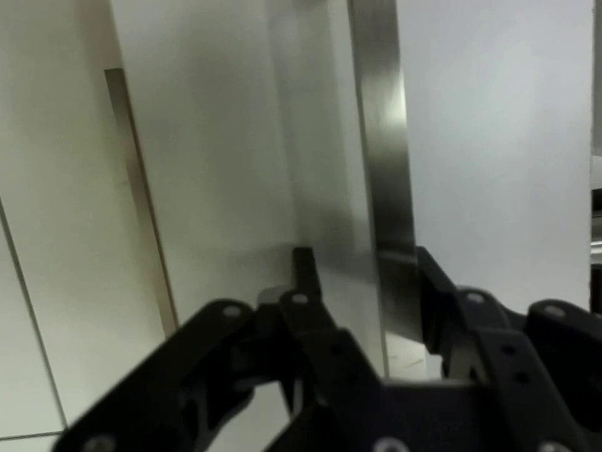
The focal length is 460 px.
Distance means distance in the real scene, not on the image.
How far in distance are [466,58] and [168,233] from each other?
0.449 ft

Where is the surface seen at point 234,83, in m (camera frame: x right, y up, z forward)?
(-0.025, 0.054, 0.175)

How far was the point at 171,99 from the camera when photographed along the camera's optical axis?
0.579ft

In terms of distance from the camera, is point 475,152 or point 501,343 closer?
point 501,343

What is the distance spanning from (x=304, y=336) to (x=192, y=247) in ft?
0.326

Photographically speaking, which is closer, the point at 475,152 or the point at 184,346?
the point at 184,346

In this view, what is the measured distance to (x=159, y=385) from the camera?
0.091 metres

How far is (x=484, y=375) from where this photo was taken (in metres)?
0.094

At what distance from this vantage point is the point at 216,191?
0.183m

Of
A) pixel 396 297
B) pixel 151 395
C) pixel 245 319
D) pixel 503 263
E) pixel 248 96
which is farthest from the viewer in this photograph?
pixel 503 263

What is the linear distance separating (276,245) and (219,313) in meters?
0.071

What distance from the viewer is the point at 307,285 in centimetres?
13.7

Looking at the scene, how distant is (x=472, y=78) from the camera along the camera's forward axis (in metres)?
0.185

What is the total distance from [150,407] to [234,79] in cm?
12.7

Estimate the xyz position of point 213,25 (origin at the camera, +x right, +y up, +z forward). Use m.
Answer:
(-0.032, 0.073, 0.166)

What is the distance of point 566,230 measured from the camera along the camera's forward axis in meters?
0.198

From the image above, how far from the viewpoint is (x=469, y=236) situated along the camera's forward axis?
7.90 inches

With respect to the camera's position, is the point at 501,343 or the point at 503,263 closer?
the point at 501,343

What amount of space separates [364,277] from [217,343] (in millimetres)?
88

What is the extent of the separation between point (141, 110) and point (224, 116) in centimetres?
3.3

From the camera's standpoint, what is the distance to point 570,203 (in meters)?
0.196

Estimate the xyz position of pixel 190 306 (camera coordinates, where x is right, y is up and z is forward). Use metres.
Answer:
(-0.046, -0.034, 0.191)

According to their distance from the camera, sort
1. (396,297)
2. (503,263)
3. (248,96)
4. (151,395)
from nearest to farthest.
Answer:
(151,395) → (396,297) → (248,96) → (503,263)
